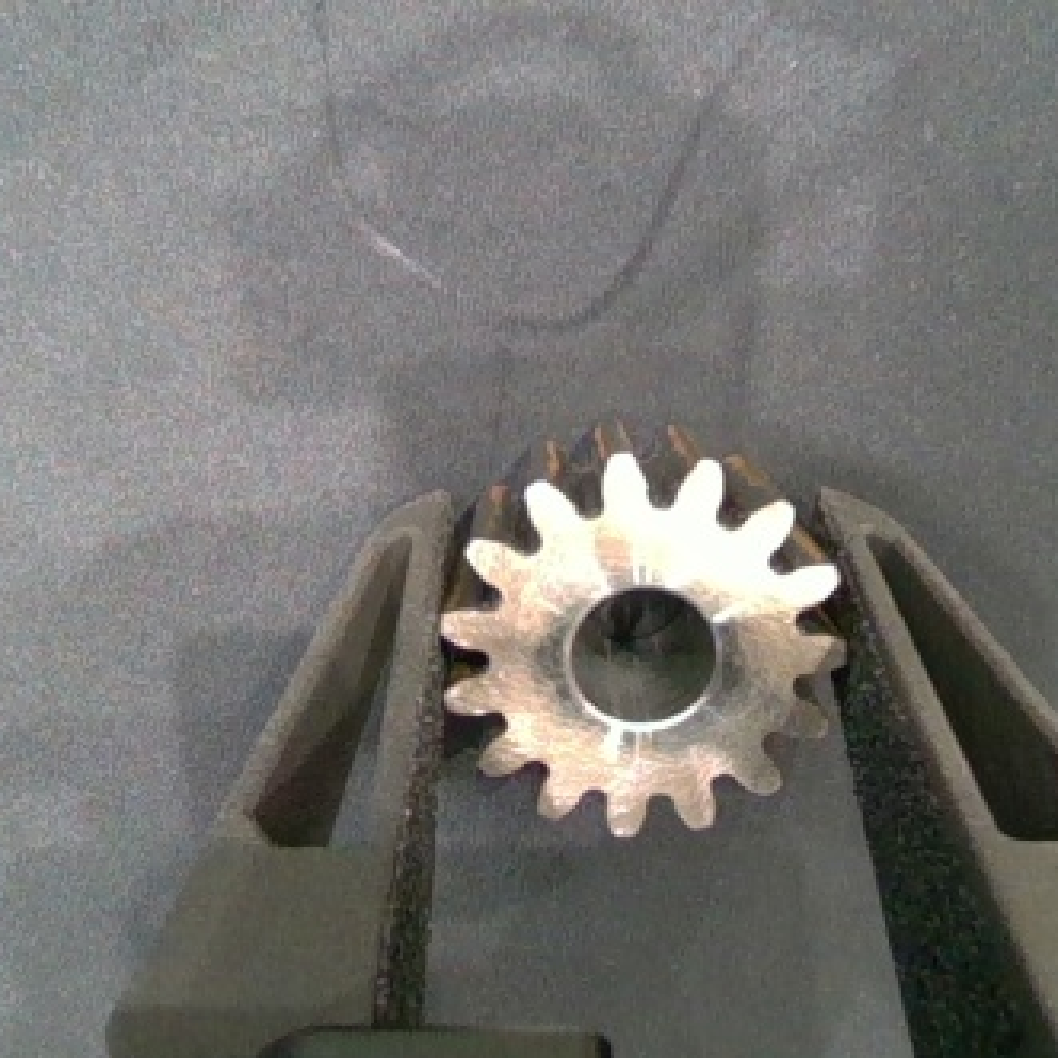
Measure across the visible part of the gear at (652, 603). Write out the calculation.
True size: about 3.5 cm
Endpoints: (602, 791), (694, 452)
Size in pixels = sqrt((694 - 602)^2 + (791 - 452)^2) = 351 px
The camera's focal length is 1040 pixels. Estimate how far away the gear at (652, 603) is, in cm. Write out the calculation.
Distance from the camera = focal length * true size / size in pixels = 1040 * 3.5 / 351 = 10.4 cm
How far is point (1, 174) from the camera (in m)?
0.12
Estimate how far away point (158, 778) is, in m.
0.14
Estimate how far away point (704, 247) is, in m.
0.12
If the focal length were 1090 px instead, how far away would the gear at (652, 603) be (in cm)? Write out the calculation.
Distance from the camera = focal length * true size / size in pixels = 1090 * 3.5 / 351 = 10.9 cm
